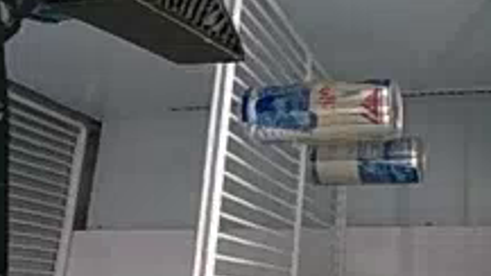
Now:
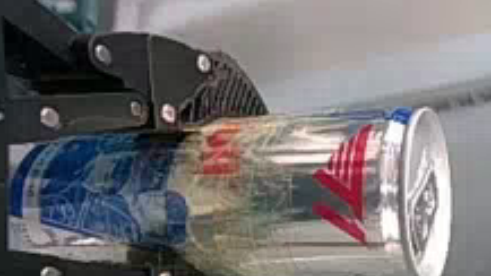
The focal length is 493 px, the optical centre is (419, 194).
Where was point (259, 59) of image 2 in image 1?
out of view
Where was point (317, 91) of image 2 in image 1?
out of view
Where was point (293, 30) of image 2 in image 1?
out of view
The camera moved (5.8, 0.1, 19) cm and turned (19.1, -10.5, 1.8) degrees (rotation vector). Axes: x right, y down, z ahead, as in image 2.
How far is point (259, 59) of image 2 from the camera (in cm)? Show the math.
Match in image 1: out of view, so can't triangulate
Depth by eye ≈ 27.0 cm
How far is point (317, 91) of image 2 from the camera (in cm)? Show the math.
Match in image 1: out of view, so can't triangulate
Depth by eye ≈ 28.6 cm
